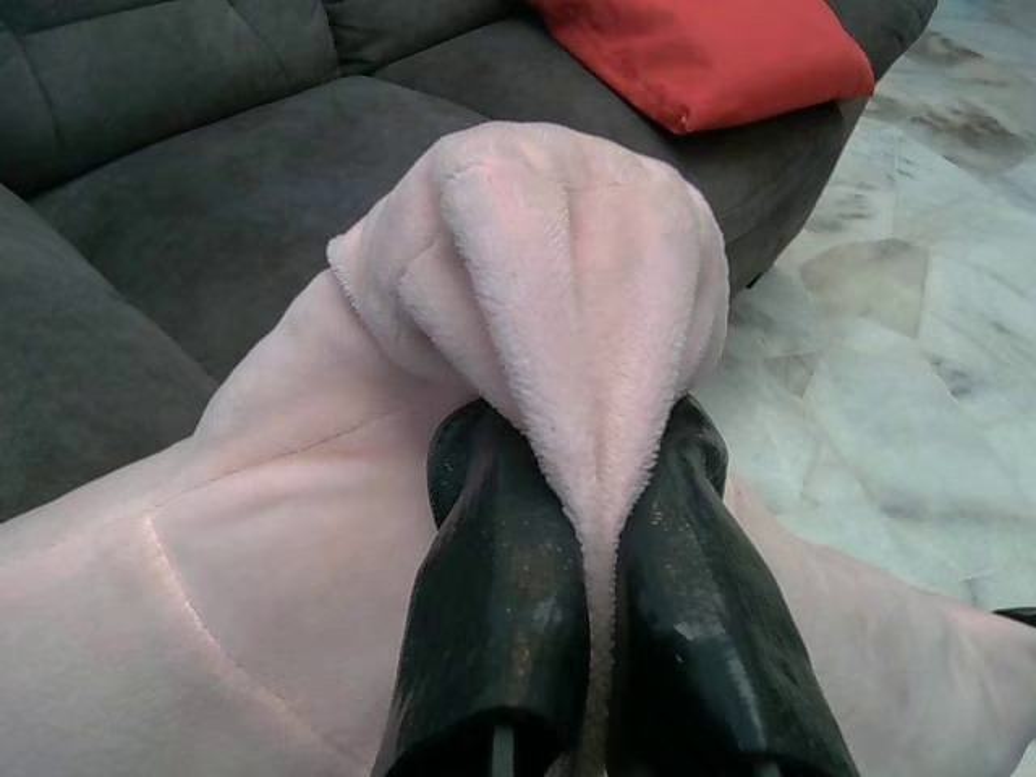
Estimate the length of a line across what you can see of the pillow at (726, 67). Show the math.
Physical size ≈ 40.7 cm
Endpoints: (586, 67), (870, 67)
Size in the image = 870 − 586 = 284 px
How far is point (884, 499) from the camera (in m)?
1.016
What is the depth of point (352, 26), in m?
0.878
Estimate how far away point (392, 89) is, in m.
0.845
